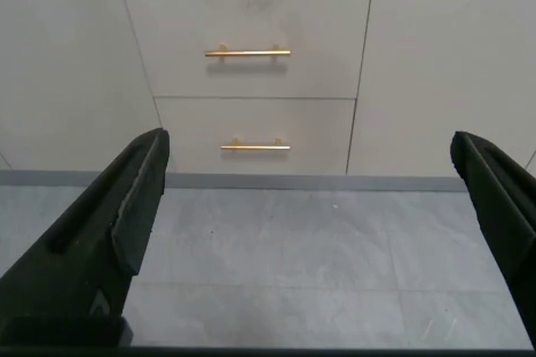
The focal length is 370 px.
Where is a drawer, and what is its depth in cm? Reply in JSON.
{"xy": [304, 17], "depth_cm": 61.1}
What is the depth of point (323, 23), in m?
0.62
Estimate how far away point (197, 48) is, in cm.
65.6
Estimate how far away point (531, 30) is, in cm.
61.7
